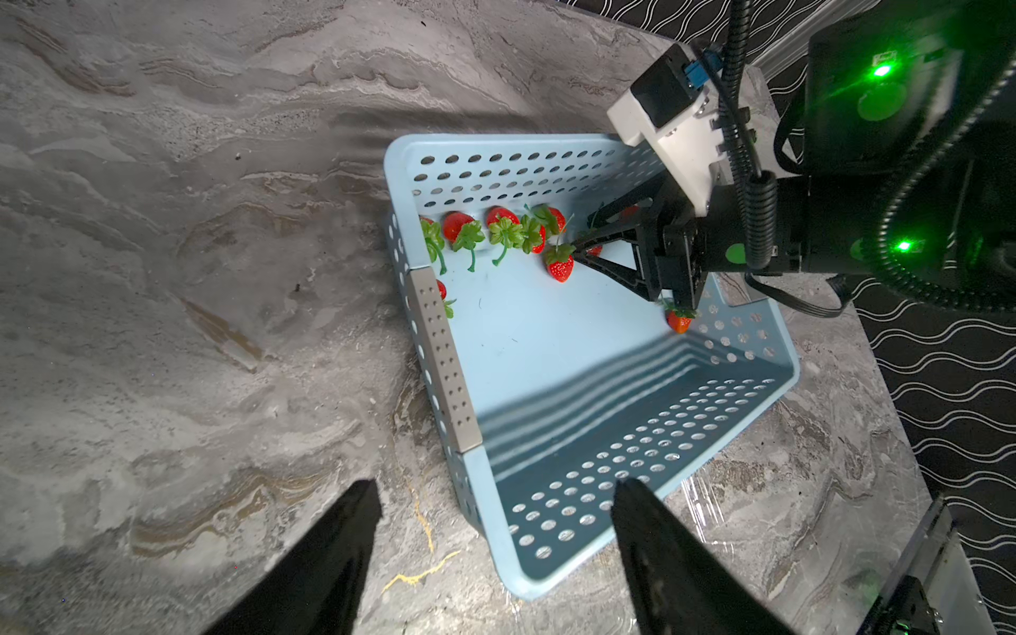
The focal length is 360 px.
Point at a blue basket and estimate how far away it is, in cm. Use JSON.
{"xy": [577, 398], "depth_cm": 29.1}
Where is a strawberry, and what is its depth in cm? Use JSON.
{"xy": [463, 230], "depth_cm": 25.7}
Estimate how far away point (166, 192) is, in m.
0.20
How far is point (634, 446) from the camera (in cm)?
25.7
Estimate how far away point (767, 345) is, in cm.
31.5
